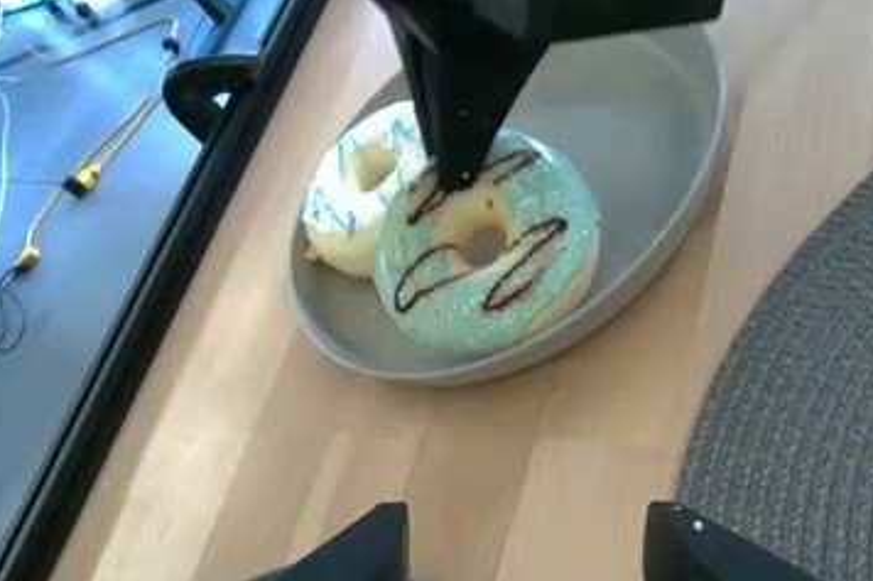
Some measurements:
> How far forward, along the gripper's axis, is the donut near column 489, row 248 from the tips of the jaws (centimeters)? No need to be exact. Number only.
19
